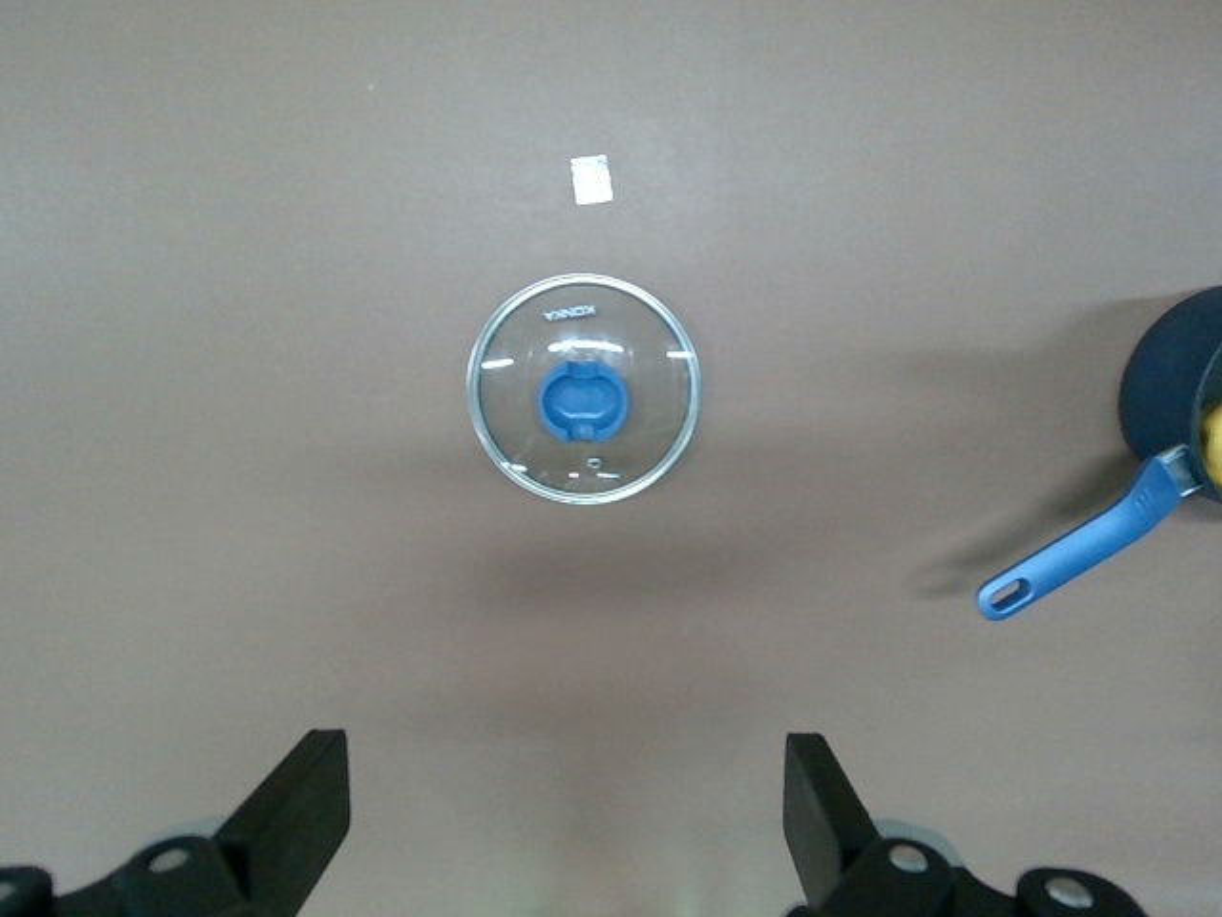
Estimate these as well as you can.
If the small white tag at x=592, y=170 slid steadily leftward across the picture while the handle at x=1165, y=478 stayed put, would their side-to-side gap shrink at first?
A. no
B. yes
A
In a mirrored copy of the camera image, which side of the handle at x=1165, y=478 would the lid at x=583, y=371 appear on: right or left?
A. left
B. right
B
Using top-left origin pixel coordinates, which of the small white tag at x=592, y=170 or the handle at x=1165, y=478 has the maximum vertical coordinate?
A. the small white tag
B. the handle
B
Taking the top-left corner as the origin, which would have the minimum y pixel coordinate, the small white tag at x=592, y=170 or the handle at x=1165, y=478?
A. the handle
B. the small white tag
B
